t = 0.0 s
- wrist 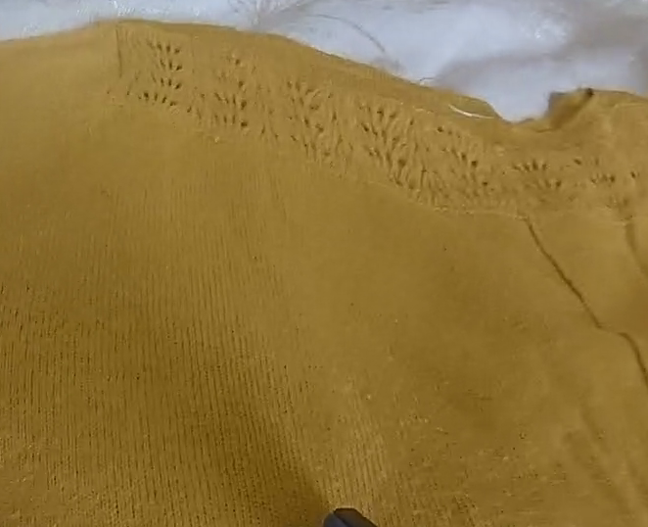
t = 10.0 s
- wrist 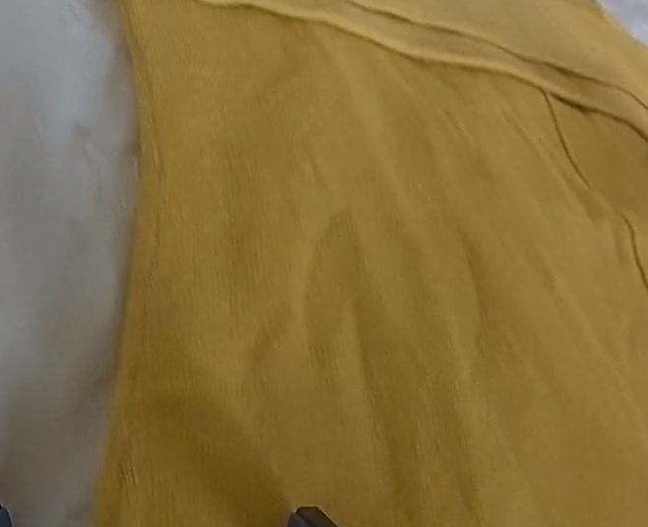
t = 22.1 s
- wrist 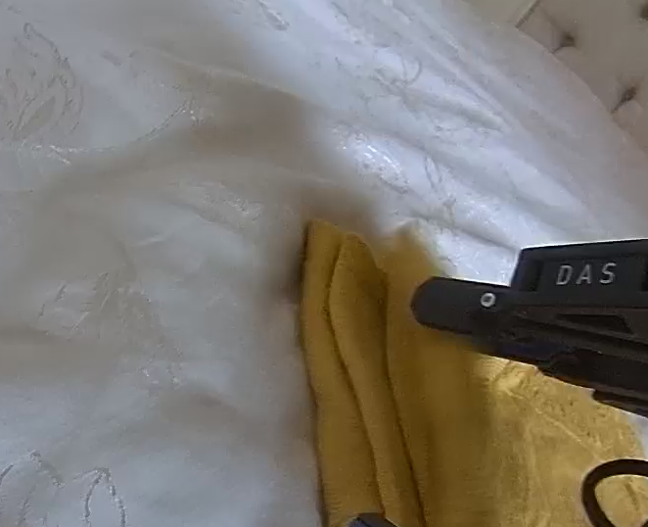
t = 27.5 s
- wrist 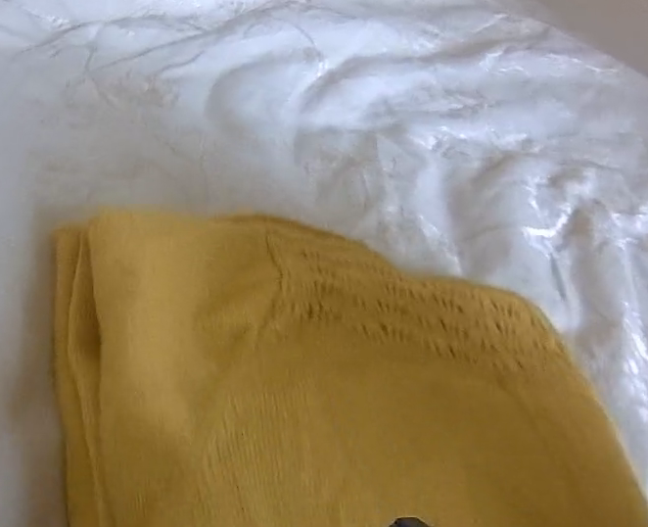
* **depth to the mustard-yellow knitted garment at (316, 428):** 220 mm
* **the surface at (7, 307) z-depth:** 239 mm
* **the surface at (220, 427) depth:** 202 mm
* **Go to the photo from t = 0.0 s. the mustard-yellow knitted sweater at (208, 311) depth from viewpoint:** 185 mm
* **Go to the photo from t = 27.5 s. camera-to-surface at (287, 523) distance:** 188 mm
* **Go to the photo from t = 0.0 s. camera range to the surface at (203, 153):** 238 mm
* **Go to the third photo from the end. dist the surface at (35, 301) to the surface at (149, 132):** 71 mm
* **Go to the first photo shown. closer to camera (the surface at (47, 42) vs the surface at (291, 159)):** the surface at (291, 159)
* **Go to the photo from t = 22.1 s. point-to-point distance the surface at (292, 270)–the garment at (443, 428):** 89 mm
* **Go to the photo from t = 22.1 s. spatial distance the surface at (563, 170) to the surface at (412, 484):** 635 mm
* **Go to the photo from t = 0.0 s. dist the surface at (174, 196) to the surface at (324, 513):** 110 mm
